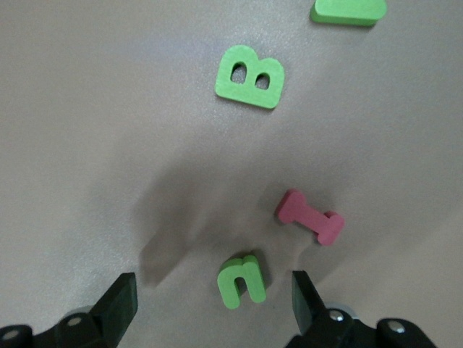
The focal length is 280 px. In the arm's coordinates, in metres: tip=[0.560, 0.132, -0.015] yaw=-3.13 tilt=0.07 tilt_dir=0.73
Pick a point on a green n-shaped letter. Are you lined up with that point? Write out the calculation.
Green n-shaped letter: pixel (255, 278)
Going straight down, the gripper lands at: (214, 277)
Gap right in the image: about 0.023 m
Gap up in the image: about 0.009 m
Image right, in the arm's axes = (cos(yaw), sin(yaw)) = (cos(-3.13), sin(-3.13)) = (-1.000, -0.012)
Image up, in the arm's axes = (-sin(yaw), cos(yaw)) = (0.012, -1.000)
Move = gap right * image right + gap up * image up = 0.023 * (-1.000, -0.012) + 0.009 * (0.012, -1.000) = (-0.023, -0.009) m
Goal = tip + move = (0.560, 0.132) + (-0.023, -0.009) = (0.537, 0.123) m
Distance to move = sqrt((-0.023)^2 + (-0.009)^2) = 0.025 m
Lined up (within 0.02 m)? 0.025 >= 0.02, so no
